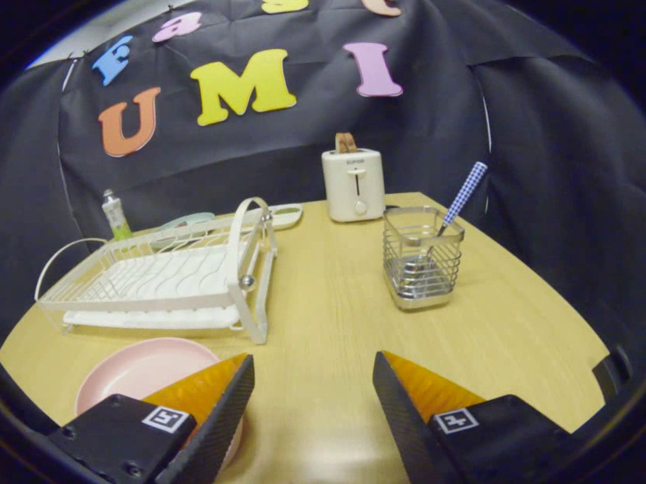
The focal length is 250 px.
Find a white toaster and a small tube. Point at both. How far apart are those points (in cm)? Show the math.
White toaster: at (353, 184), depth: about 47.8 cm
Small tube: at (115, 215), depth: about 50.9 cm
Offset in the image plane: about 62.7 cm
Depth offset = 50.9 - 47.8 = 3.1 cm
Distance = sqrt(offset in the image plane^2 + depth offset^2) = sqrt(62.7^2 + 3.1^2) = 62.8 cm
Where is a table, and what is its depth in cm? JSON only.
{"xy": [326, 316], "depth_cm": 27.9}
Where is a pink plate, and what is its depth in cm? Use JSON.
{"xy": [139, 372], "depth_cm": 19.6}
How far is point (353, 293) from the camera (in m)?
0.314
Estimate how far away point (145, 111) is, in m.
0.585
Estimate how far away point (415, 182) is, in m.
0.809
